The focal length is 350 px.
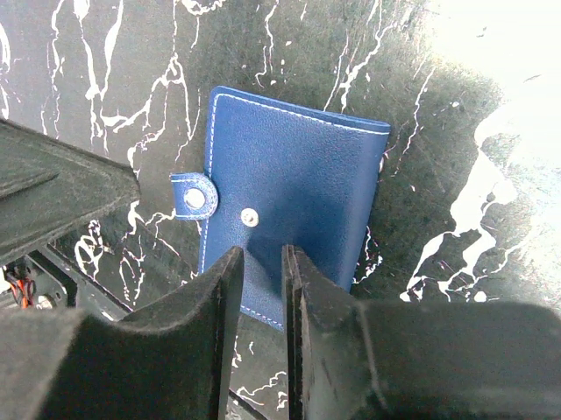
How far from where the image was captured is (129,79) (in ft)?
0.61

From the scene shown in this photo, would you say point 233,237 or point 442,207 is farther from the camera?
point 233,237

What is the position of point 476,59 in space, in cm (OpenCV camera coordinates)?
(6.6, -5.2, 11.4)

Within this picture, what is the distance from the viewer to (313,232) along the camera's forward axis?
0.470 ft

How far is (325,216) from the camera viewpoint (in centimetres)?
13.8

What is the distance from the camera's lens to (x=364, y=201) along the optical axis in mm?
131

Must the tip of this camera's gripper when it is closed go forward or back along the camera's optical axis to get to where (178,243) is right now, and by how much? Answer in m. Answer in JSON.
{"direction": "forward", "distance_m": 0.057}

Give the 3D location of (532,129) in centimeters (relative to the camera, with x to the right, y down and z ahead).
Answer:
(8.3, -2.8, 11.3)

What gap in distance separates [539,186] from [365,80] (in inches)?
2.83

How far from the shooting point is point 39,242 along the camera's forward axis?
5.12 inches

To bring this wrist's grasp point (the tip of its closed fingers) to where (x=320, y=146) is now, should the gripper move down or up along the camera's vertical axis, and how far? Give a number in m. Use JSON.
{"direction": "up", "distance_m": 0.042}

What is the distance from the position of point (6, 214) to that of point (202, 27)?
0.368 ft

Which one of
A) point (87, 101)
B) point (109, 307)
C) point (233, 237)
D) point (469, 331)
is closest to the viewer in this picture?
point (469, 331)

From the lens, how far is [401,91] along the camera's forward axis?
128 mm

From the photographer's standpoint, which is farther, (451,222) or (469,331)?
(451,222)

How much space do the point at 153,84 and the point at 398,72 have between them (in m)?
0.12

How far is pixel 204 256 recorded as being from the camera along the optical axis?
173 mm

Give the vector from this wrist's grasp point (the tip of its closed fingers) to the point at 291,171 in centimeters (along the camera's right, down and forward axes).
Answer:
(1.2, -3.4, -1.2)

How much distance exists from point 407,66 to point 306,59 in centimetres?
4.0

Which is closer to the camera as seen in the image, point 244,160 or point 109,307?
point 244,160

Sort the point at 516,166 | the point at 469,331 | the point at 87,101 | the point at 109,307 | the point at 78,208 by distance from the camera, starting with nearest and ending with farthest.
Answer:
the point at 469,331 < the point at 516,166 < the point at 78,208 < the point at 87,101 < the point at 109,307

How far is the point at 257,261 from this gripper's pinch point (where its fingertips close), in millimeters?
12

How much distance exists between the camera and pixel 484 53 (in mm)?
113

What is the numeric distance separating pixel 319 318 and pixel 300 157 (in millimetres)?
79

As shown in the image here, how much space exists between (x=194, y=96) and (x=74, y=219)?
3.12 inches

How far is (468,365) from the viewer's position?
1.22 inches

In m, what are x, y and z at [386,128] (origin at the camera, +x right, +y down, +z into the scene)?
(0.037, -0.030, 0.120)
